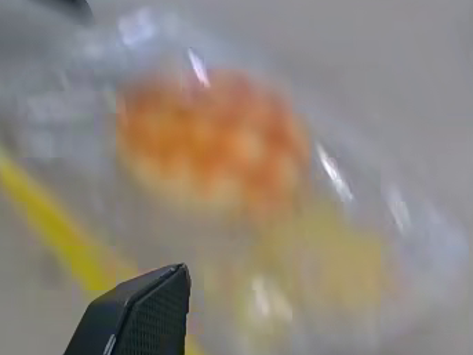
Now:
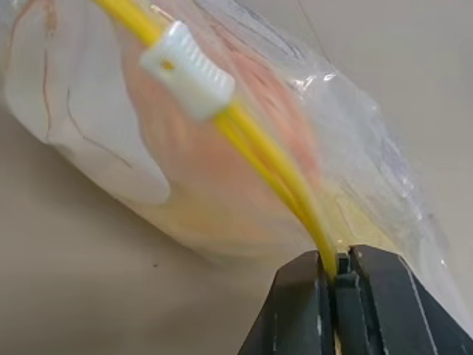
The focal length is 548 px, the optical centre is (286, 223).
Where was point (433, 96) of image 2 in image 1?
[420, 62]
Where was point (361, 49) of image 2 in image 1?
[348, 46]
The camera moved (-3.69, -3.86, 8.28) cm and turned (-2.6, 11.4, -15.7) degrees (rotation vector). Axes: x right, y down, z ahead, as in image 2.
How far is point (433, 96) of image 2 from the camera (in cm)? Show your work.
Match in image 1: (420, 62)
Lens distortion: small
Without the rotation = (420, 62) rotated by (2.6, -11.4, 15.7) degrees = (351, 68)
Parallax in x = 351 - 433 = -82 px
Pixels from centre = 351 - 286 = 65 px
Depth = (focal length · move right - pixels from centre · move ahead) / parallax = (548 · (-3.69) - 65 · 8.28) / (-82) = (-2022.12 - 538.2) / (-82) = -2560.32 / (-82) = 31.2 cm
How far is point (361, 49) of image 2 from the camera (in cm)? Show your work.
Match in image 1: (348, 46)
Lens distortion: small
Without the rotation = (348, 46) rotated by (2.6, -11.4, 15.7) degrees = (289, 29)
Parallax in x = 289 - 361 = -72 px
Pixels from centre = 289 - 286 = 3 px
Depth = (focal length · move right - pixels from centre · move ahead) / parallax = (548 · (-3.69) - 3 · 8.28) / (-72) = (-2022.12 - 24.84) / (-72) = -2046.96 / (-72) = 28.4 cm
